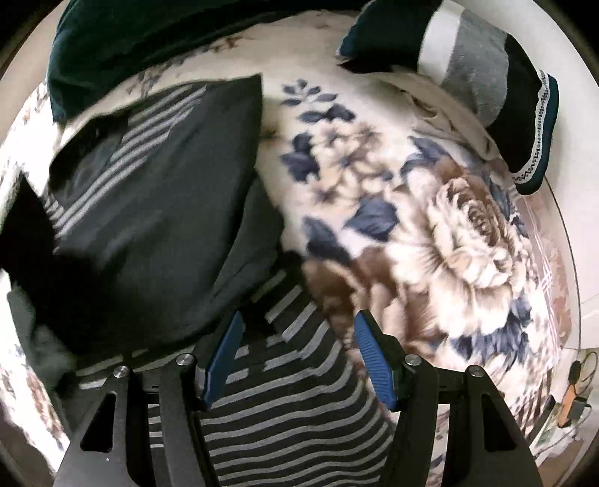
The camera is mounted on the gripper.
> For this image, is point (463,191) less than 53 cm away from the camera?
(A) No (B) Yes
B
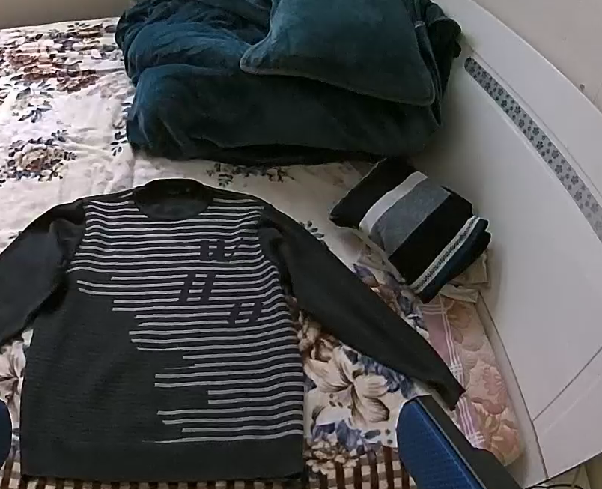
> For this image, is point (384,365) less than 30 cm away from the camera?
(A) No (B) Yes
B
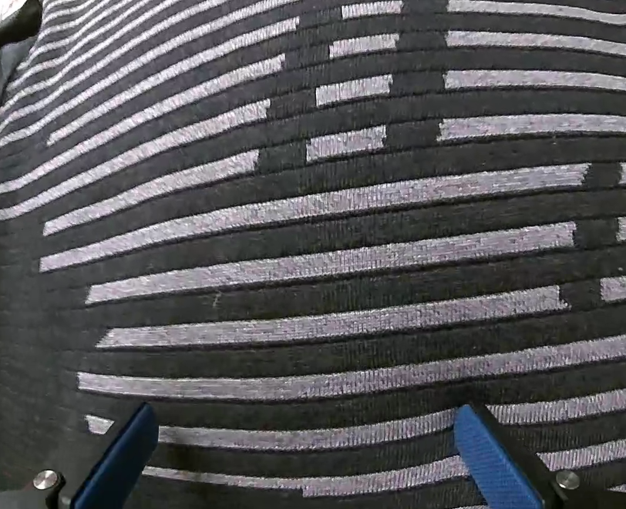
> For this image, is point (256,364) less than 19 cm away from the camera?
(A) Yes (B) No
A
